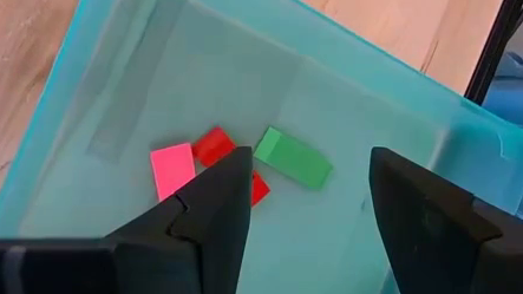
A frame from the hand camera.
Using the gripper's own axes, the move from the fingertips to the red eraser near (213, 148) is 1.9 inches left, 1.7 inches down and 3.7 inches forward.
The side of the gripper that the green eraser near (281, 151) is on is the left.
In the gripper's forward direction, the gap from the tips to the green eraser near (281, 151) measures 4.3 inches.
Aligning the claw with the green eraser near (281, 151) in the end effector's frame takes 0.4 inches left and 2.1 inches down.
